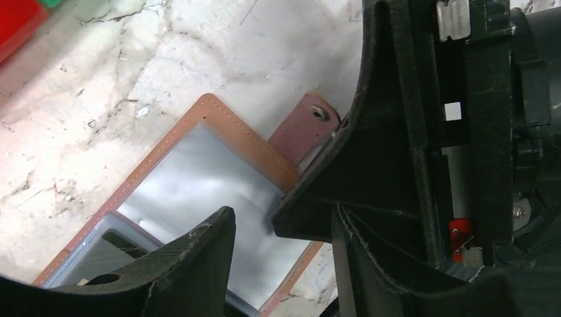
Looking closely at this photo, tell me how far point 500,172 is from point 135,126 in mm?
155

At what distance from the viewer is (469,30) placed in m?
0.079

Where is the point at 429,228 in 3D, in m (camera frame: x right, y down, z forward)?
(0.054, 0.025, 0.120)

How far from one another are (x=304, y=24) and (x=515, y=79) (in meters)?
0.126

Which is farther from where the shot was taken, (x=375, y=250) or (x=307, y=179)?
(x=307, y=179)

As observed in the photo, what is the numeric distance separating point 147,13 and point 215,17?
3.2 centimetres

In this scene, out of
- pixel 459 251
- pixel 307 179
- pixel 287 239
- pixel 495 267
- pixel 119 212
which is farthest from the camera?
pixel 495 267

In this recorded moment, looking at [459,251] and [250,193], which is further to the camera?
[250,193]

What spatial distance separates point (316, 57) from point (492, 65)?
0.124m

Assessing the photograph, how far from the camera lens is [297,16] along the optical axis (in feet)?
0.635

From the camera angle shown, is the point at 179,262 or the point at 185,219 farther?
the point at 185,219

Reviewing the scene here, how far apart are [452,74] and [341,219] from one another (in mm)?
60

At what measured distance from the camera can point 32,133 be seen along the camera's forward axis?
16.1 centimetres

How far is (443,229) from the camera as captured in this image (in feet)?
0.390

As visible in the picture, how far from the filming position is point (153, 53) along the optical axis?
17.4 centimetres

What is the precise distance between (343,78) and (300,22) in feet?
0.129

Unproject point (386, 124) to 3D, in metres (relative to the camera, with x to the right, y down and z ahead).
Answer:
(0.036, -0.012, 0.117)

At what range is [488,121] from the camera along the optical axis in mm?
89

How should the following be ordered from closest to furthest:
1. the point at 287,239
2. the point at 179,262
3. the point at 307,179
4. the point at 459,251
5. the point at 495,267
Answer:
1. the point at 179,262
2. the point at 459,251
3. the point at 307,179
4. the point at 287,239
5. the point at 495,267

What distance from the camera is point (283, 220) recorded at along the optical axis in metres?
0.168

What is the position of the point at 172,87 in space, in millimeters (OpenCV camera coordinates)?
(-53, -35, 177)

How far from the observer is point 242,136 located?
186mm

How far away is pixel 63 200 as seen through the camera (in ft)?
0.540
